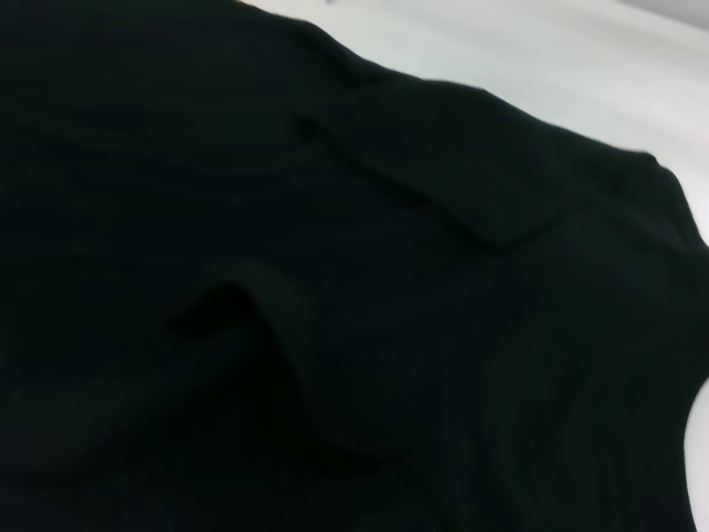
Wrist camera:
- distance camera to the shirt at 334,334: 31.9cm.
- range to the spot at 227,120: 44.4cm.
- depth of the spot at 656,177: 47.8cm.
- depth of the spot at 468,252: 38.5cm.
